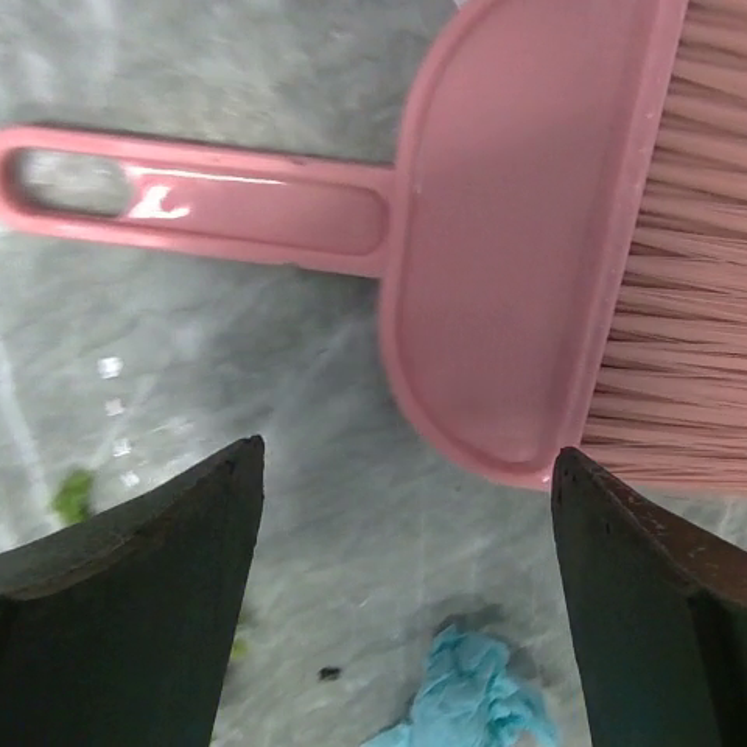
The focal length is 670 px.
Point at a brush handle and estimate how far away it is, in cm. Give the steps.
Position in the image: (227, 203)
Edges: (176, 252), (189, 143)
Size in pixels = √((189 − 176)² + (252 − 143)²) = 110 px
True size ≈ 2.2 cm
Depth = focal length × true size ÷ size in pixels = 670 × 2.2 ÷ 110 = 13.4 cm
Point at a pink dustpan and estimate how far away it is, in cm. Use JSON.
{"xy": [487, 226], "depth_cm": 14.9}
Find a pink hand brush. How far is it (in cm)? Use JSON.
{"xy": [607, 335], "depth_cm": 15.6}
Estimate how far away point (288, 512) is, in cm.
17.3
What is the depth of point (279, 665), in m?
0.192
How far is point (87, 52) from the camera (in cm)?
12.8
